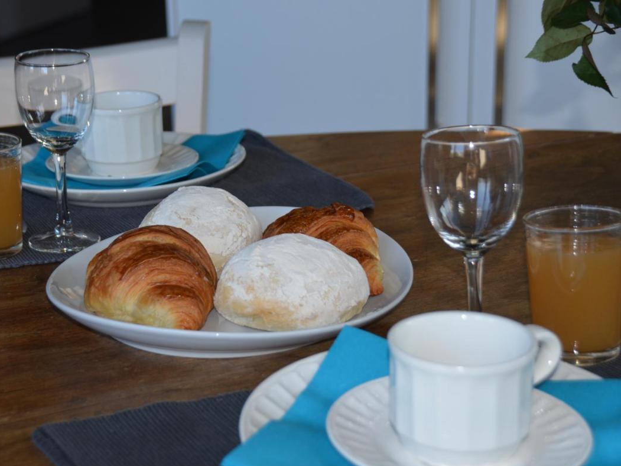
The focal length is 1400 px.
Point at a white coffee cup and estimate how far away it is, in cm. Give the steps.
Position in the image: (466, 384)
Endpoints: (393, 428), (550, 332)
Span in the image = √((550 - 393)² + (428 - 332)²) = 184 px
Actual span ≈ 10.0 cm
Distance from the camera = focal length × actual span / span in the image = 1400 × 10.0 / 184 = 76.1 cm
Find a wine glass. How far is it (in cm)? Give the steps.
Position in the image: (57, 126)
Endpoints: (51, 48), (64, 251)
Span in the image = √((64 - 51)² + (251 - 48)²) = 203 px
Actual span ≈ 16.6 cm
Distance from the camera = focal length × actual span / span in the image = 1400 × 16.6 / 203 = 114.5 cm
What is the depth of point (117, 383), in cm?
91.5
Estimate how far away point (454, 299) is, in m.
1.015
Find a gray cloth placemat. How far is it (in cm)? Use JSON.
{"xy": [38, 210], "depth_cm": 124.5}
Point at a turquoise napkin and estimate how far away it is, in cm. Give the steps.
Position in the image: (199, 142)
Endpoints: (22, 178), (234, 150)
Span in the image = √((234 - 22)² + (178 - 150)²) = 214 px
Actual span ≈ 20.0 cm
Distance from the camera = focal length × actual span / span in the image = 1400 × 20.0 / 214 = 130.8 cm
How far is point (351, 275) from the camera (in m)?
0.955
